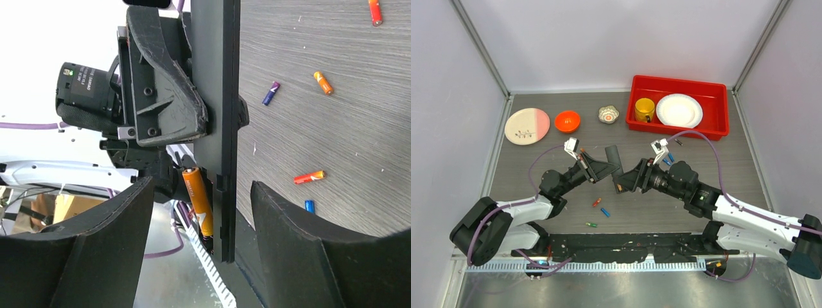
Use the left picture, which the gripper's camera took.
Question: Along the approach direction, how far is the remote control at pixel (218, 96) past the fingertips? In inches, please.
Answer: 0.5 inches.

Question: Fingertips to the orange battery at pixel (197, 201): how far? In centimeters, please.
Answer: 1.1 centimeters.

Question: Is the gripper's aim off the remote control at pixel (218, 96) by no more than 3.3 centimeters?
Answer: No.

